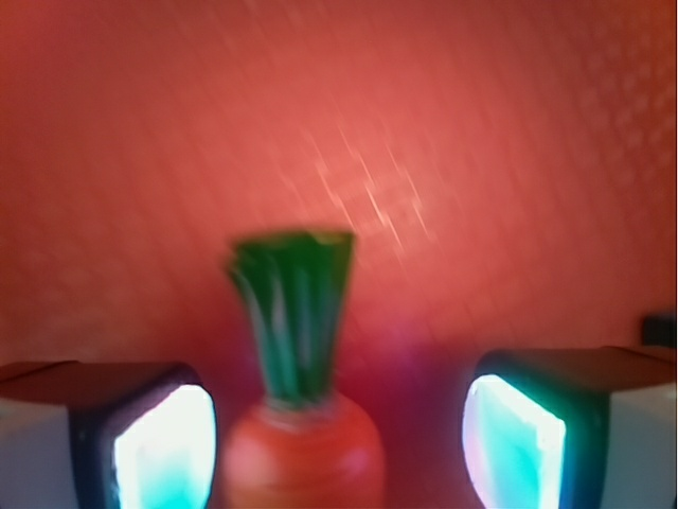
The z-distance from the camera to the spot at pixel column 358, row 101 is 0.094 meters.
Measured from the camera, the spot at pixel column 92, row 293 is 0.092 meters away.
The real-world distance between the spot at pixel column 448, row 384 and the spot at pixel column 227, row 70 is approximately 0.105 meters.
The spot at pixel column 227, row 70 sits 0.093 meters from the camera.
In camera coordinates, the spot at pixel column 22, row 134 has a depth of 0.090 meters.
Between the spot at pixel column 358, row 101 and the spot at pixel column 22, row 134, the distance is 0.094 meters.
